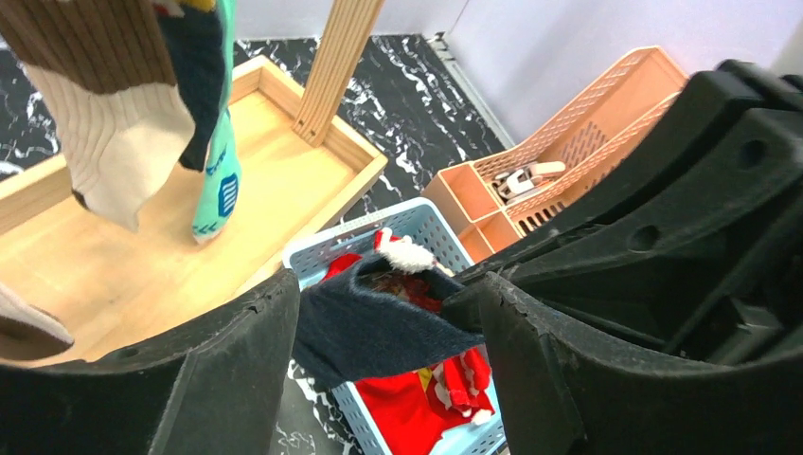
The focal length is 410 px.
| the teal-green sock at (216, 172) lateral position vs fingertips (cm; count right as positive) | -16.9 |
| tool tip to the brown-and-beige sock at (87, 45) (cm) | 17.3 |
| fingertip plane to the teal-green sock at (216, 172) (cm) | 21.2 |
